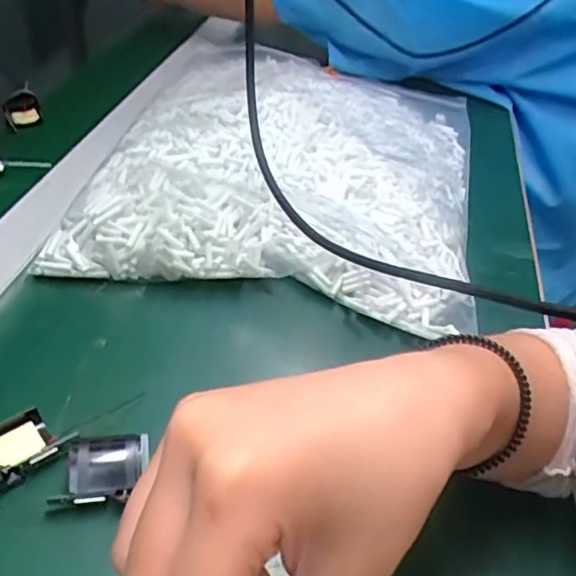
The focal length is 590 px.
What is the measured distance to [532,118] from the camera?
0.76 meters

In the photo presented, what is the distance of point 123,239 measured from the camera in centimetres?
43.4

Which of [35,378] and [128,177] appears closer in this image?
[35,378]

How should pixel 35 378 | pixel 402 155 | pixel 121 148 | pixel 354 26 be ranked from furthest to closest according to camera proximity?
pixel 354 26, pixel 402 155, pixel 121 148, pixel 35 378

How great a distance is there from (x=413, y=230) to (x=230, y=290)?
0.517 ft

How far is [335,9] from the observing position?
70.9 centimetres

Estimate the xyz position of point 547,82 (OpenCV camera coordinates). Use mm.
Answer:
(334, -264, 761)

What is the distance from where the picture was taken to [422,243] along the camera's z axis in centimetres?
48.0

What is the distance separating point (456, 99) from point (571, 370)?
0.55m

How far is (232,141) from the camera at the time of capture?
1.716 feet

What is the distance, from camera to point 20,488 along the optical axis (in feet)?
1.04

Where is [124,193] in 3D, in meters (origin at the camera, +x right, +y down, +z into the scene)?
(-0.126, -0.073, 0.456)

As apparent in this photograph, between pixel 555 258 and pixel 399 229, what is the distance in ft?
1.84

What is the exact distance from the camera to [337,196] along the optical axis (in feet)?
1.66

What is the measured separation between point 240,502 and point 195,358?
27.8 centimetres

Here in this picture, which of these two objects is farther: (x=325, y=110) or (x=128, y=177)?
(x=325, y=110)

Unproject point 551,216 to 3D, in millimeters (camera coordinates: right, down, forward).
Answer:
(375, -101, 842)

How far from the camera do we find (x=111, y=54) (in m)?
1.19

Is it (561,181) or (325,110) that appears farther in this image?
(561,181)

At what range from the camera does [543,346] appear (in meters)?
0.29

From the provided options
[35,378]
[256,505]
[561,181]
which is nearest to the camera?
[256,505]

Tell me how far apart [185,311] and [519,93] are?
1.861 ft

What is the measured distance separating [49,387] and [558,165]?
2.295 feet
